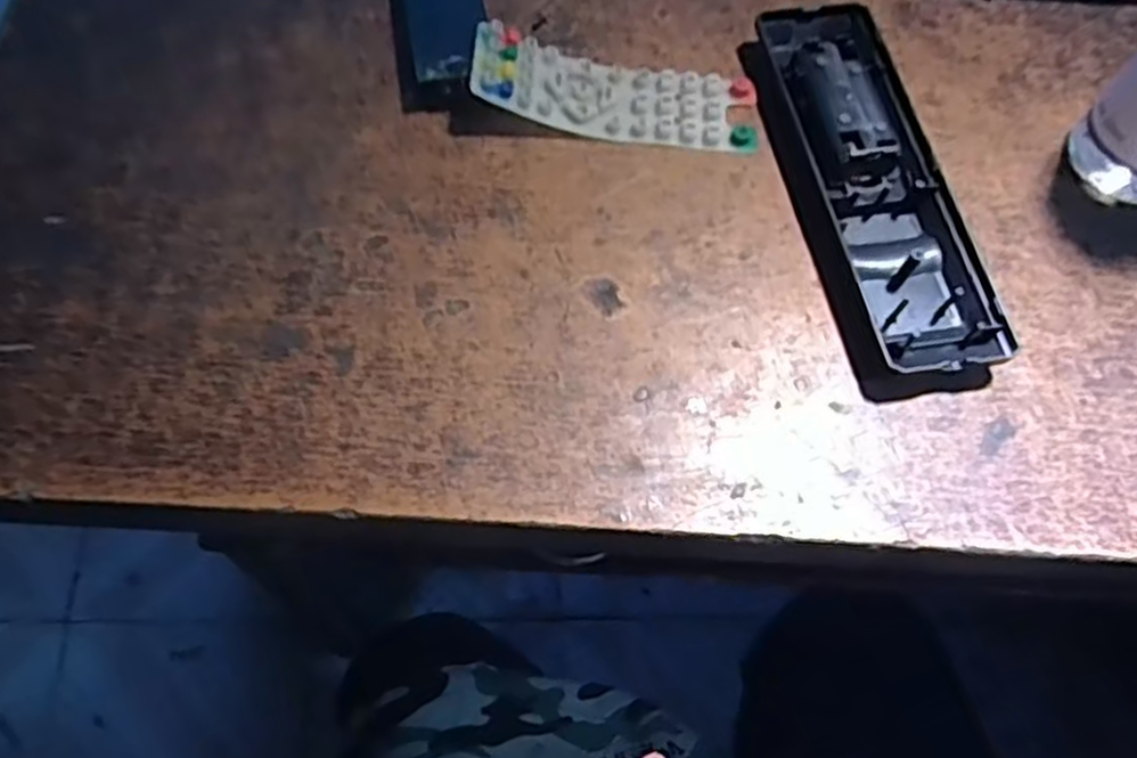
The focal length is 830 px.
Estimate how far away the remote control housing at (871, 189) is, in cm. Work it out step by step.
Edges: (804, 9), (959, 370)
True size ≈ 12.6 cm
Apparent size = √((959 - 804)² + (370 - 9)²) = 393 px
Depth = focal length · true size / apparent size = 830 · 12.6 / 393 = 26.6 cm
